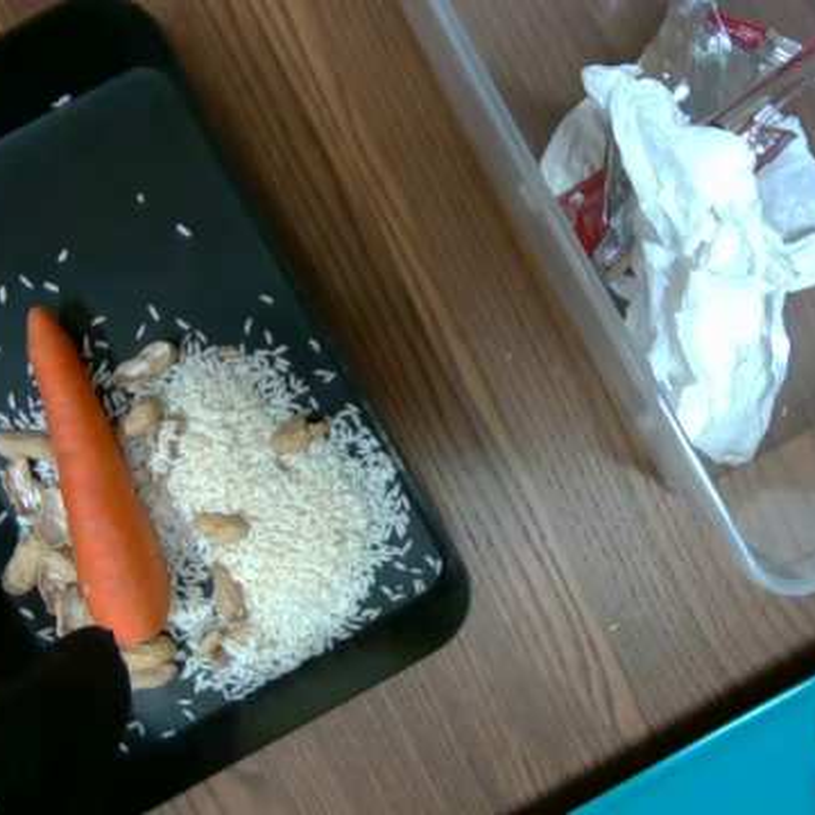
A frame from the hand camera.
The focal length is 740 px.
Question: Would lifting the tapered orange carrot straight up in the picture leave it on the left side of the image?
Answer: yes

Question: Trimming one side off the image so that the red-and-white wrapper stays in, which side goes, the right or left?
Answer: left

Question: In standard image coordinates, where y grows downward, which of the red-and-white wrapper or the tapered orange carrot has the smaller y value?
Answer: the red-and-white wrapper

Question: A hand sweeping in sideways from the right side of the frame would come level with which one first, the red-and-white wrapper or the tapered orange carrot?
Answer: the red-and-white wrapper

